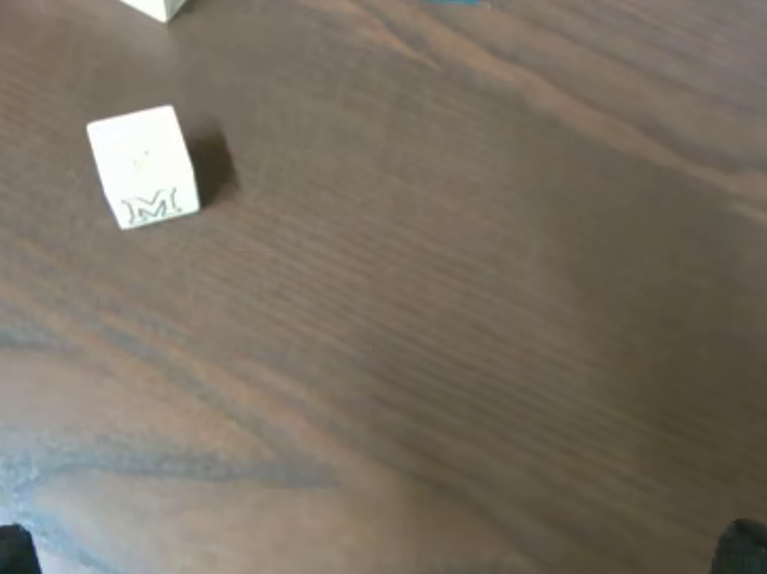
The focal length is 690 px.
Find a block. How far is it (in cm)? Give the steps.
Pixel: (139, 143)
Opposite edges: (131, 115), (157, 220)
Size in pixels = √((157 − 131)² + (220 − 115)²) = 108 px
Real size ≈ 3.8 cm
Distance from the camera = focal length × real size / size in pixels = 690 × 3.8 / 108 = 24.3 cm
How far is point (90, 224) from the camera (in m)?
0.258
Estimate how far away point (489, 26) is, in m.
0.313
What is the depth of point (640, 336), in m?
0.278
